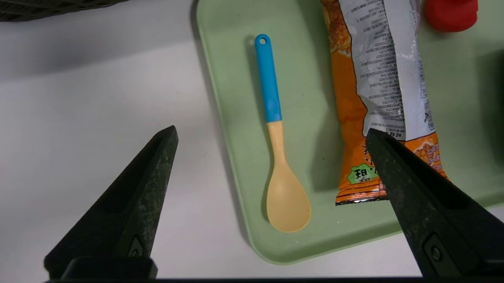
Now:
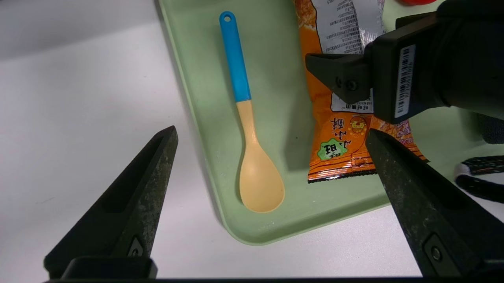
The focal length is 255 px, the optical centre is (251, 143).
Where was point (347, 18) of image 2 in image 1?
[383, 47]
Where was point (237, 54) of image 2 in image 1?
[271, 76]
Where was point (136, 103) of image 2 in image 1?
[169, 119]
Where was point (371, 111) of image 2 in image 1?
[404, 139]
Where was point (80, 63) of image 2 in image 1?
[117, 78]
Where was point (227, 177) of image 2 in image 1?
[254, 194]
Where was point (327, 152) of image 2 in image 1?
[357, 177]
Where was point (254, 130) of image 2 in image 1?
[283, 150]
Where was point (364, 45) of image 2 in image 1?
[399, 73]
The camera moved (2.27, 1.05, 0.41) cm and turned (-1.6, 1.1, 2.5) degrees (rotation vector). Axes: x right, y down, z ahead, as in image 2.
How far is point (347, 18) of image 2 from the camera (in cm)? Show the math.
In image 1: (383, 47)
Lens distortion: small
Corrected for the turn = (383, 47) rotated by (1.6, -1.1, -2.5) degrees = (374, 34)
Parallax in x = 374 - 347 = 27 px
Pixels from centre = 374 - 251 = 123 px
Depth = (focal length × move right - pixels from centre × move ahead) / parallax = (255 × 2.27 - 123 × 0.41) / 27 = (578.85 - 50.43) / 27 = 528.42 / 27 = 19.6 cm
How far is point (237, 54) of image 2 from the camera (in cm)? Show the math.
In image 1: (271, 76)
Lens distortion: small
Corrected for the turn = (271, 76) rotated by (1.6, -1.1, -2.5) degrees = (263, 68)
Parallax in x = 263 - 237 = 26 px
Pixels from centre = 263 - 251 = 12 px
Depth = (focal length × move right - pixels from centre × move ahead) / parallax = (255 × 2.27 - 12 × 0.41) / 26 = (578.85 - 4.92) / 26 = 573.93 / 26 = 22.1 cm
